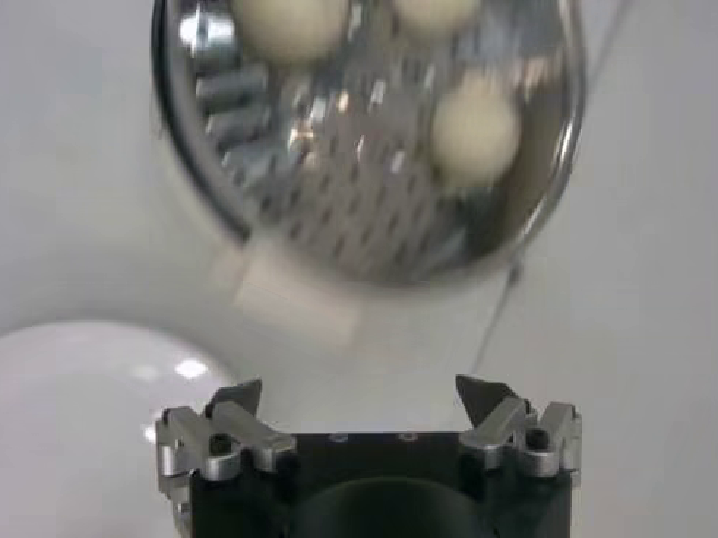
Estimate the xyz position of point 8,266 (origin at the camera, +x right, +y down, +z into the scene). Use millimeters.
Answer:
(-286, -2, 378)

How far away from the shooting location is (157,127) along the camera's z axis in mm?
427

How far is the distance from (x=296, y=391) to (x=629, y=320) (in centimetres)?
34.5

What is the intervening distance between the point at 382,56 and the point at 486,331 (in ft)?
1.195

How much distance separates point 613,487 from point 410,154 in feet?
1.116

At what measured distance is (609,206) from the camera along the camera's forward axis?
57.7 centimetres

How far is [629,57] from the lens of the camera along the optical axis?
2.155 ft

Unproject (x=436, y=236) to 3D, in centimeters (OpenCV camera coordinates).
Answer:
(5.9, -2.5, 37.6)

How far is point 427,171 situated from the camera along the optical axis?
0.384 meters

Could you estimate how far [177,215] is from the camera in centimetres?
43.7

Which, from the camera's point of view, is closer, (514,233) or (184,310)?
(514,233)

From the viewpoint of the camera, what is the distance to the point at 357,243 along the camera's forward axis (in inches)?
13.86

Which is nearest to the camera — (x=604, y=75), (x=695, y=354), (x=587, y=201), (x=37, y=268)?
(x=37, y=268)

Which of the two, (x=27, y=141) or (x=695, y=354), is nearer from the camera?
(x=27, y=141)

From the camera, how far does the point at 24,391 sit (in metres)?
0.376

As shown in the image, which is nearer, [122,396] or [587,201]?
[122,396]

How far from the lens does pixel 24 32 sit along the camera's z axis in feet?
1.249

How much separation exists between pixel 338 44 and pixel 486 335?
1.291ft

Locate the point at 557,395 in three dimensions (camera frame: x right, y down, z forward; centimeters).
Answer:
(20.9, 13.3, 51.1)

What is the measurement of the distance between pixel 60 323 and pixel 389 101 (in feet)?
1.025

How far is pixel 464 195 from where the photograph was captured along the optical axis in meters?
0.396

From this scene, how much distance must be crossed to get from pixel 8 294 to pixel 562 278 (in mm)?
571

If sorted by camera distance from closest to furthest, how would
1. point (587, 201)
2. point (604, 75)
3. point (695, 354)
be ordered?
1. point (695, 354)
2. point (587, 201)
3. point (604, 75)
